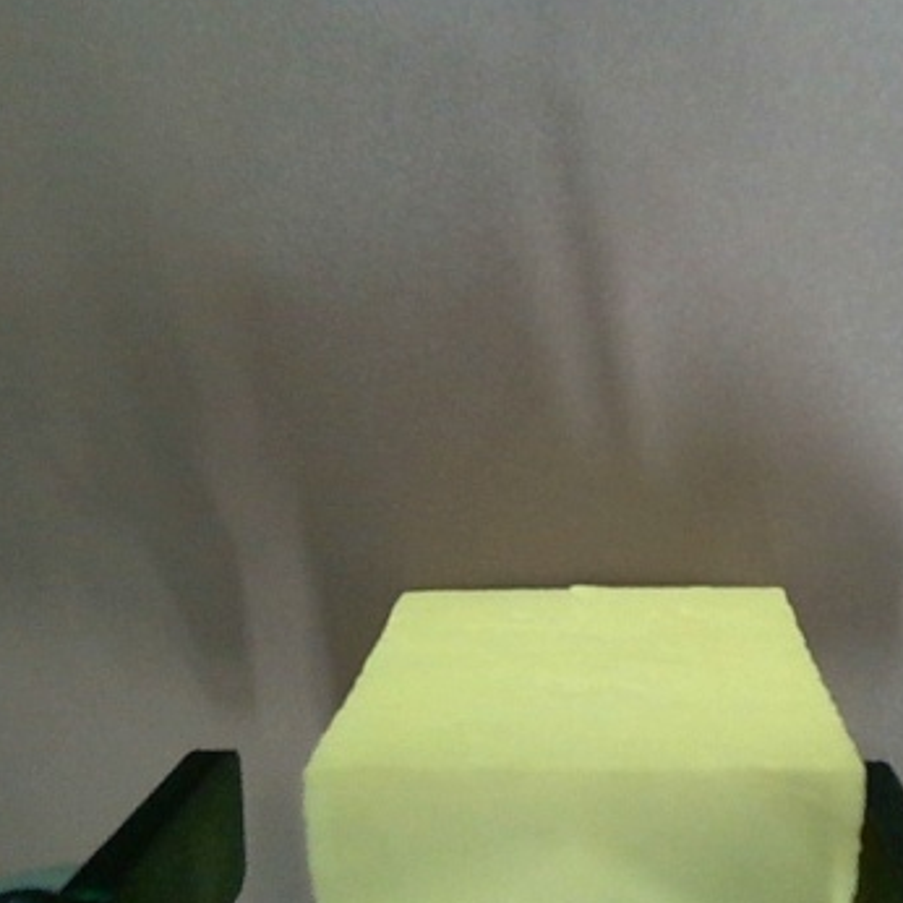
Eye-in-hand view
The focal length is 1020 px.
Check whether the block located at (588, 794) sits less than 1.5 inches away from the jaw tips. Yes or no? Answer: no
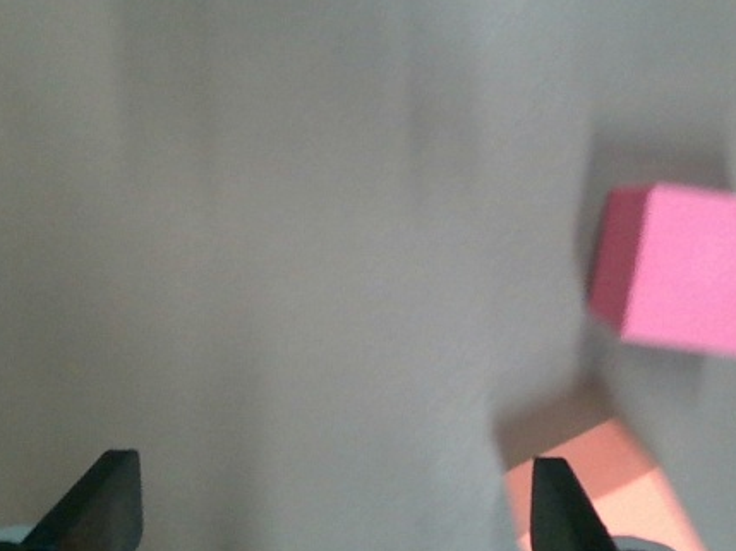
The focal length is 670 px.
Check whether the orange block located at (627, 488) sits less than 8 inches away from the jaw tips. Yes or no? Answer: yes
